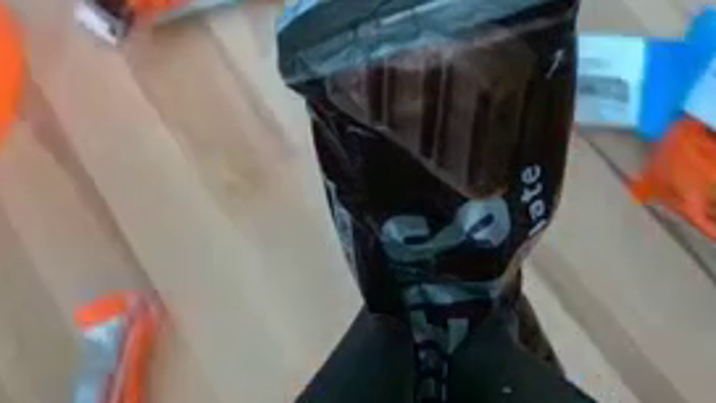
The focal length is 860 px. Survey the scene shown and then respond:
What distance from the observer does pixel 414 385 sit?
0.277 ft

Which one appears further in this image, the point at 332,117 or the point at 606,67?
the point at 606,67

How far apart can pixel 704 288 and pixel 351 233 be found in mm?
220

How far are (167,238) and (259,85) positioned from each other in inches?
3.03

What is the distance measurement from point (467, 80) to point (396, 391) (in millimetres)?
31

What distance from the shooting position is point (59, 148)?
0.407 metres

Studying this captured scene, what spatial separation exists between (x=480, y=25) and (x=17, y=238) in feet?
1.209

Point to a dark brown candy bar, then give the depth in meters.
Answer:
[435,111], 0.085 meters

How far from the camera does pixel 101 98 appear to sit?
0.403 m

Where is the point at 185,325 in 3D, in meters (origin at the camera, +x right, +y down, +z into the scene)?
(-0.072, 0.052, 0.359)

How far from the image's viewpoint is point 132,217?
1.252ft

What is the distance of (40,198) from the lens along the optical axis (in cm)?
40.5

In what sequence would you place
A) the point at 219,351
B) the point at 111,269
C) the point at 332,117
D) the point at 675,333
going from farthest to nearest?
the point at 111,269 > the point at 219,351 > the point at 675,333 > the point at 332,117

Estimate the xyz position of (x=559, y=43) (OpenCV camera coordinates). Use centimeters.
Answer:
(2.0, -1.6, 8.7)

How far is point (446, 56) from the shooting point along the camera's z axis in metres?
0.083

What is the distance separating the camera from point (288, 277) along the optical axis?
344 mm

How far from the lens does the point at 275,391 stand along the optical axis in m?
0.336

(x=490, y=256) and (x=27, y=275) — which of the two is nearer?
(x=490, y=256)
